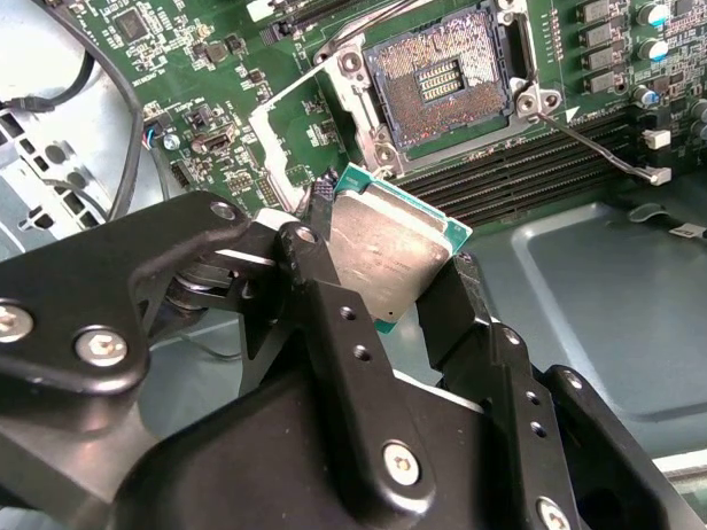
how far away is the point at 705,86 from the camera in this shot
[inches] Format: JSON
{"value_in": 8.3}
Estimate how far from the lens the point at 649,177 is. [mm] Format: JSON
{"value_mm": 221}
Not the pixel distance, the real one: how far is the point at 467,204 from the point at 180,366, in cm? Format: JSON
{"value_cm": 19.4}
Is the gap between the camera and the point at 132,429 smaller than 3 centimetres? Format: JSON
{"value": false}
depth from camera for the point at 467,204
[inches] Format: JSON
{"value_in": 9.7}
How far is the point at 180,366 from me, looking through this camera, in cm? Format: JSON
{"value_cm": 27.5}
